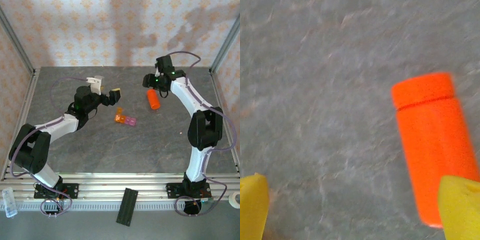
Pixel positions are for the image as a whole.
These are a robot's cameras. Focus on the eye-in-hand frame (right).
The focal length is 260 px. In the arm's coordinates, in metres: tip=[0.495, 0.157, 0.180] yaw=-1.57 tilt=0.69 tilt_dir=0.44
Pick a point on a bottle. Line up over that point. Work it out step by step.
Bottle: at (436, 145)
Where the gripper would land: (402, 158)
Error right in the picture ~ 0.027 m
Error up in the picture ~ 0.011 m
Picture right, in the arm's axes = (cos(yaw), sin(yaw)) = (cos(-1.57), sin(-1.57)) = (0.001, -1.000)
Picture up, in the arm's axes = (-sin(yaw), cos(yaw)) = (1.000, 0.001)
Move = error right * picture right + error up * picture up = 0.027 * (0.001, -1.000) + 0.011 * (1.000, 0.001) = (0.011, -0.027) m
Goal = tip + move = (0.495, 0.157) + (0.011, -0.027) = (0.506, 0.130) m
Distance to move = sqrt(0.011**2 + (-0.027)**2) = 0.029 m
Lined up to begin with (within 0.02 m)? 0.029 >= 0.02, so no
